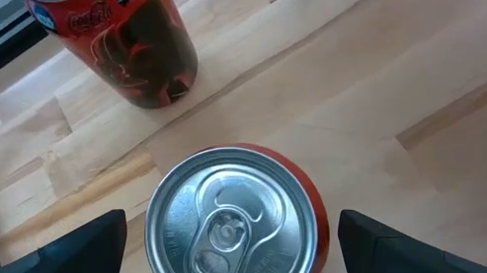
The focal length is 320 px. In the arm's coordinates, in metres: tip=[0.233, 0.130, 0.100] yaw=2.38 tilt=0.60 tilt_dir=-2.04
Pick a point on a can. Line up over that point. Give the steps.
Can: pixel (238, 228)
Where the gripper would land: (230, 224)
Offset right in the picture ≈ 0.003 m
Offset up in the picture ≈ -0.002 m
Picture right, in the arm's axes = (cos(yaw), sin(yaw)) = (cos(2.38), sin(2.38)) = (-0.724, 0.690)
Picture up, in the arm's axes = (-sin(yaw), cos(yaw)) = (-0.690, -0.724)
Move = offset right × picture right + offset up × picture up = 0.003 × (-0.724, 0.690) + (-0.002) × (-0.690, -0.724) = (-0.001, 0.004) m
New position = tip + move = (0.233, 0.130) + (-0.001, 0.004) = (0.232, 0.134) m
Length of the move = √((-0.001)² + 0.004²) = 0.004 m
Already lined up (within 0.02 m)? 0.004 < 0.02, so yes
